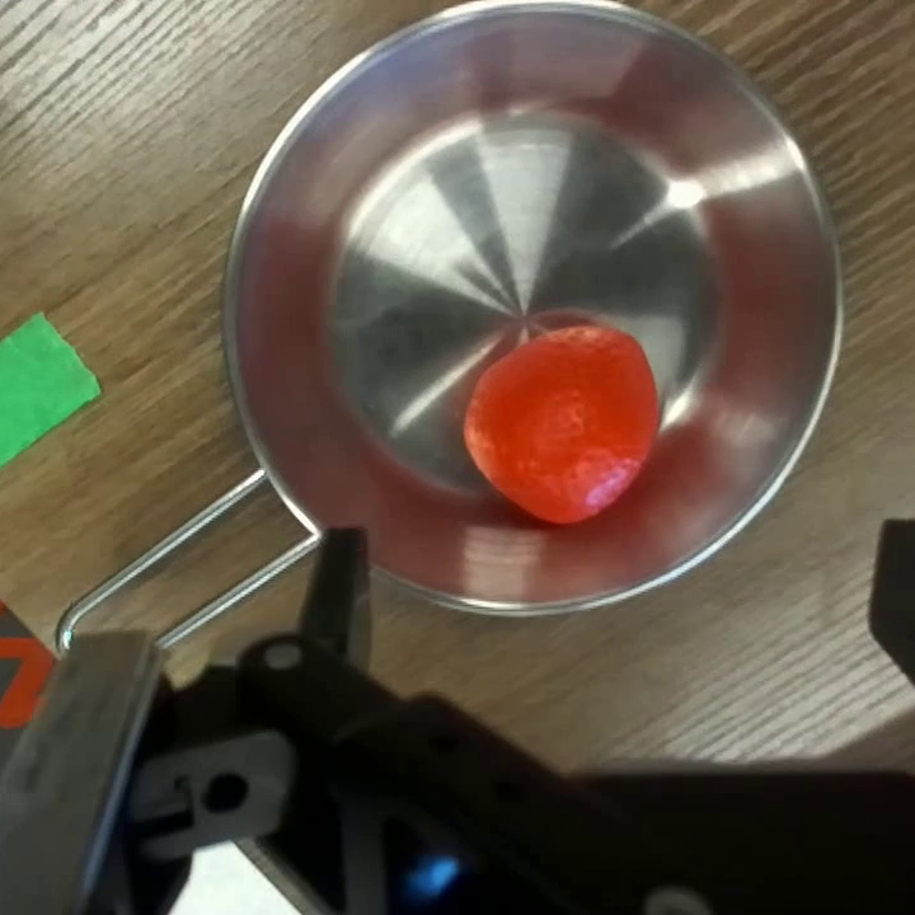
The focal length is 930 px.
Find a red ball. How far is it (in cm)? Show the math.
Pixel: (567, 426)
Edges: (489, 482), (648, 357)
Apparent size = sqrt((648 - 489)**2 + (482 - 357)**2) = 202 px
True size ~ 5.1 cm
Distance from the camera = focal length * true size / apparent size = 930 * 5.1 / 202 = 23.5 cm
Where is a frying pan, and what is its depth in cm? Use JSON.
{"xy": [522, 229], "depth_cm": 23.2}
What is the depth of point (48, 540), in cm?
25.5
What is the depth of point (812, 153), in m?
0.23
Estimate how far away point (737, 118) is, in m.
0.21
